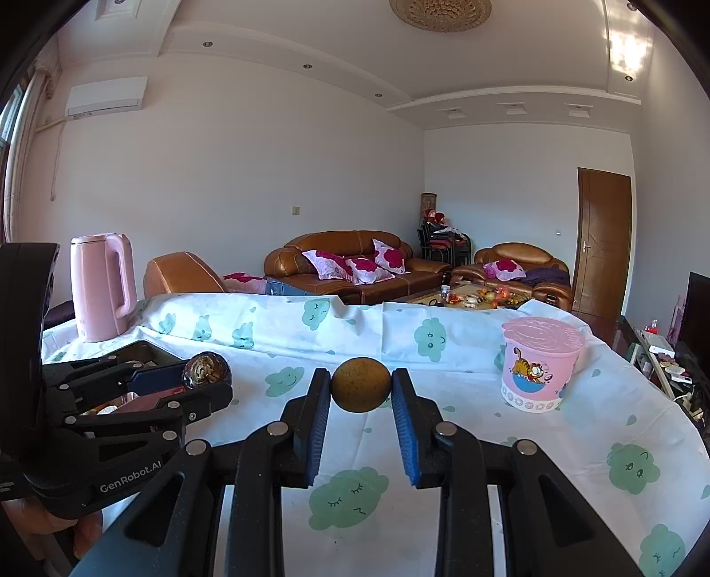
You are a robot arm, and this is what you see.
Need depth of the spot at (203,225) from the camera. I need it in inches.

The depth is 81.6 inches.

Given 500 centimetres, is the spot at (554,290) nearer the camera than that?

Yes.

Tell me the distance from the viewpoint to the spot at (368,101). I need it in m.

Around 3.066 metres.

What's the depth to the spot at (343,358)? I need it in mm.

Looks like 368 millimetres.

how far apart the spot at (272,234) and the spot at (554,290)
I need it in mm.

~3068 millimetres

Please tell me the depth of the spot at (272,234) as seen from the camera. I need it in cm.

I'd estimate 259.6 centimetres.

